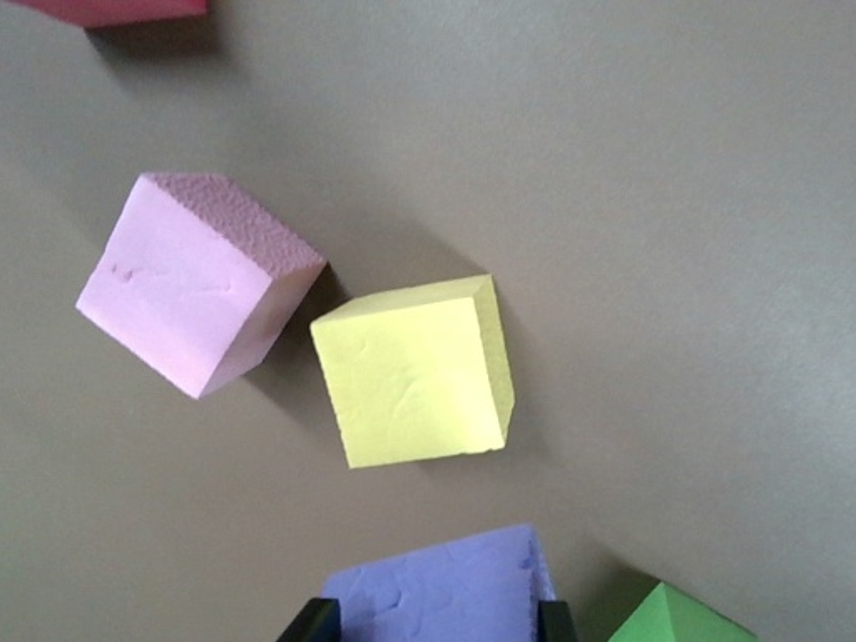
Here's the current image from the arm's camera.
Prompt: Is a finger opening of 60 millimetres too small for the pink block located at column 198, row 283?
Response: yep

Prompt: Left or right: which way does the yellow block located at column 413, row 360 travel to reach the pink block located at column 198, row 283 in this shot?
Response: left

